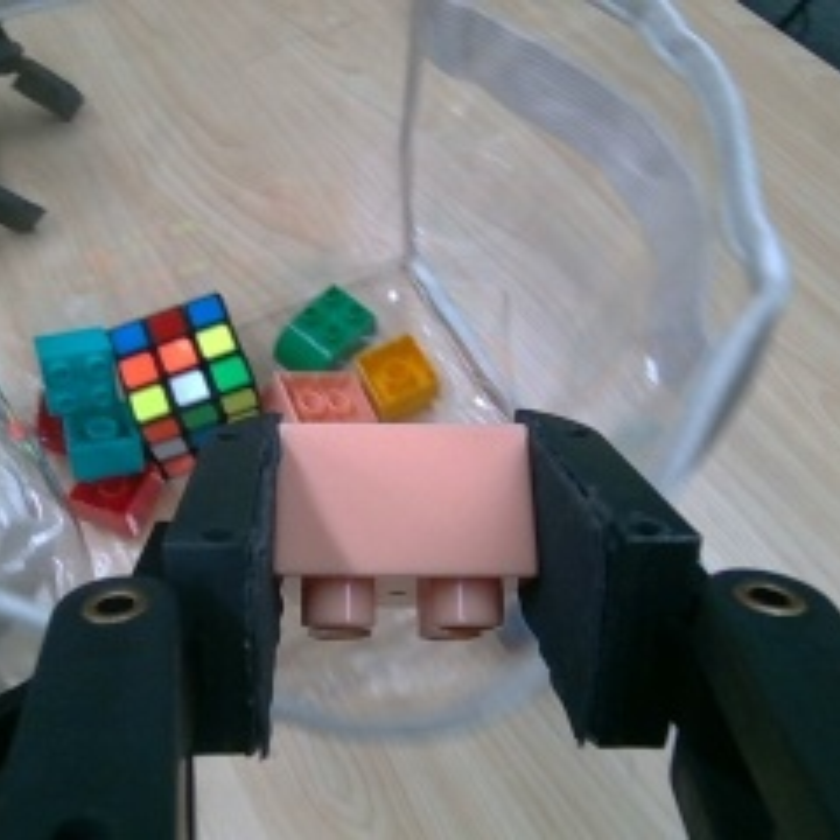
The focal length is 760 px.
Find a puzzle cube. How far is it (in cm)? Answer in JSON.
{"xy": [180, 376], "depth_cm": 33.3}
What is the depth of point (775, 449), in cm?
36.3
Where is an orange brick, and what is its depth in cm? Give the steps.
Position in the image: (397, 372)
Endpoints: (370, 391), (434, 364)
Size in pixels = sqrt((434 - 370)^2 + (391 - 364)^2) = 69 px
Physical size: about 3.4 cm
Depth = focal length * physical size / size in pixels = 760 * 3.4 / 69 = 37.4 cm
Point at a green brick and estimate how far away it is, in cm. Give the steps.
Position in the image: (330, 323)
Endpoints: (303, 312), (344, 360)
Size in pixels = sqrt((344 - 303)^2 + (360 - 312)^2) = 63 px
Physical size: about 3.2 cm
Depth = focal length * physical size / size in pixels = 760 * 3.2 / 63 = 38.6 cm
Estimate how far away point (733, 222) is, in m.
0.18
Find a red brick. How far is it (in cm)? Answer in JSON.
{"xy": [117, 502], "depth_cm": 34.5}
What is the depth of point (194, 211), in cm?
45.4
